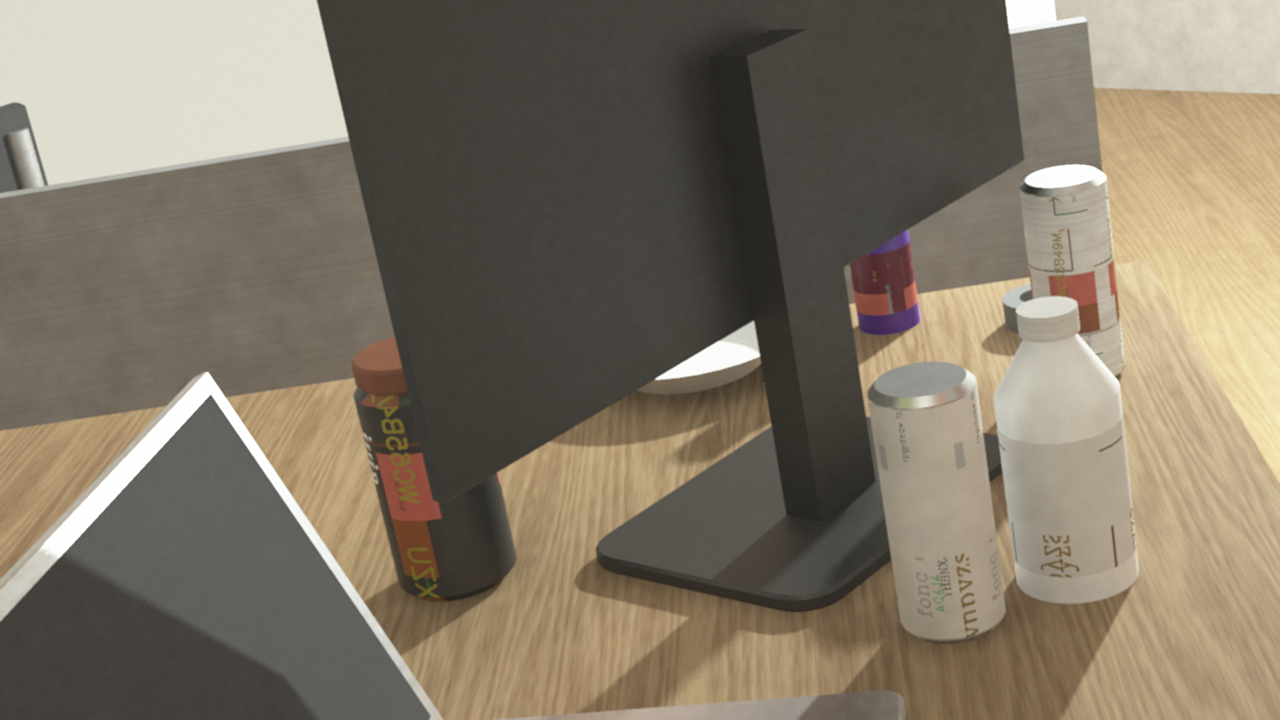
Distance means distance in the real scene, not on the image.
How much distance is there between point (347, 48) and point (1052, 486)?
1.330ft

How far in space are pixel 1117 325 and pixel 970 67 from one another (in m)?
0.187

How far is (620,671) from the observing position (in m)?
1.035

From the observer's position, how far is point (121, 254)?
5.943 ft

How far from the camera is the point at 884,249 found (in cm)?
140.6

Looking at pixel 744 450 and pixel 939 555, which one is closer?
pixel 939 555

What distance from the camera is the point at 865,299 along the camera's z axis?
1.425m

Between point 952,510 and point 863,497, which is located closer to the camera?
point 952,510

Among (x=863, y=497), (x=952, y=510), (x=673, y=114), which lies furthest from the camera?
(x=863, y=497)

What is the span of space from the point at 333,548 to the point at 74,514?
0.448m

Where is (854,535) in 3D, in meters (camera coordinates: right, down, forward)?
(0.119, 0.097, 1.113)

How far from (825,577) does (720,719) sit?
0.481ft

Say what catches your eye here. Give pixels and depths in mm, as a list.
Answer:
- bottle [1064, 462]: 991 mm

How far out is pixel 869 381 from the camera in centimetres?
135.0

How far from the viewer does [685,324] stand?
3.513 feet

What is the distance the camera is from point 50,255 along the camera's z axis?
1.815 m

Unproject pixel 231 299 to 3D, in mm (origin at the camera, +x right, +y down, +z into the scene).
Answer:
(-370, -55, 1821)

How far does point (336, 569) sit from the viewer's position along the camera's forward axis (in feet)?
3.175
